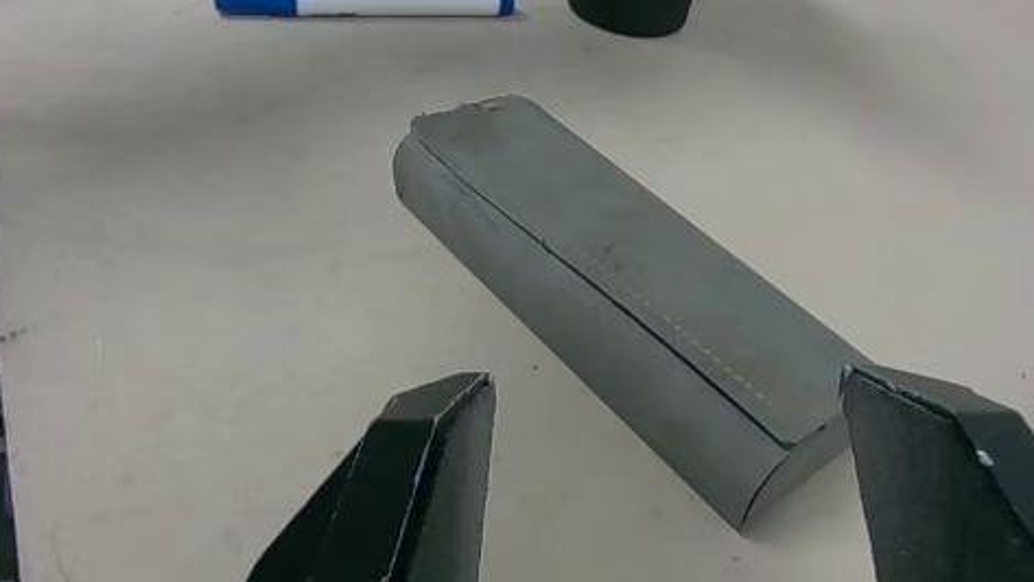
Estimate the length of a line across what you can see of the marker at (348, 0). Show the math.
Actual span ≈ 12.9 cm
Opposite edges: (215, 0), (514, 0)
Span in pixels = 514 - 215 = 299 px
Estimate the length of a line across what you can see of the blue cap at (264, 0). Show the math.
Actual span ≈ 3.1 cm
Opposite edges: (215, 0), (294, 0)
Span in pixels = 294 - 215 = 79 px
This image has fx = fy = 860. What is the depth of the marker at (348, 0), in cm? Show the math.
Depth = focal length · actual span / span in pixels = 860 · 12.9 / 299 = 37.1 cm
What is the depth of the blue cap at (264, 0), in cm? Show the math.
Depth = focal length · actual span / span in pixels = 860 · 3.1 / 79 = 33.7 cm
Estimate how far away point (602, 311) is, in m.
0.22
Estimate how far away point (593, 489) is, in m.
0.21
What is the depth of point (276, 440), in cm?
20.2
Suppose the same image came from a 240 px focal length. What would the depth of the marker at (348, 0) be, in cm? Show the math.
Depth = focal length · actual span / span in pixels = 240 · 12.9 / 299 = 10.4 cm
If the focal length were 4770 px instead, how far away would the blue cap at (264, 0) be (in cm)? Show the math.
Depth = focal length · actual span / span in pixels = 4770 · 3.1 / 79 = 187.2 cm
